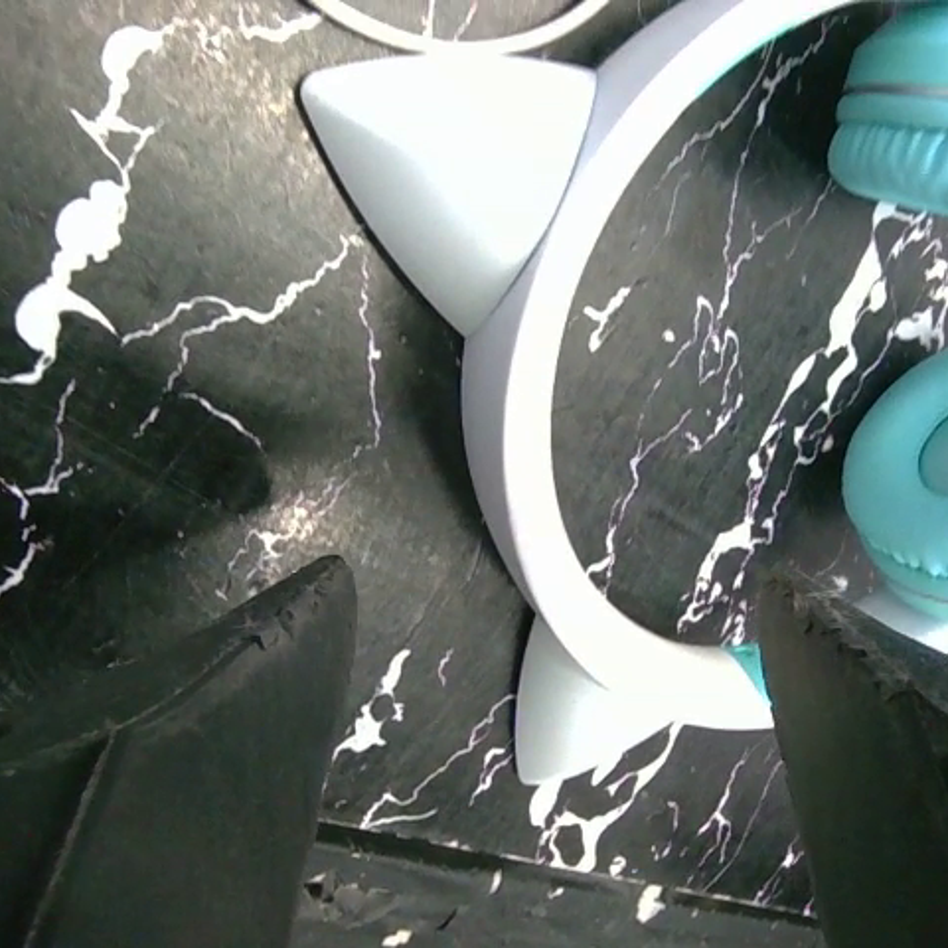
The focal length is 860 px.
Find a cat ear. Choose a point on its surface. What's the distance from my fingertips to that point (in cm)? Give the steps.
Where the fingertips would meet: at (551, 584), depth ≈ 14.9 cm
Cat ear: at (449, 133), depth ≈ 14.1 cm
Ahead = object depth - fingertip depth = 14.1 - 14.9 = -0.8 cm
Right of the fingertips ≈ -1.7 cm
Down from the fingertips ≈ -7.5 cm
Straight-line distance = √(ahead² + right² + down²) = √((-0.8)² + (-1.7)² + (-7.5)²) = 7.7 cm
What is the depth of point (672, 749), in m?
0.256
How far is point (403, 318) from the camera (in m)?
0.166
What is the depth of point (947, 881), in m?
0.075
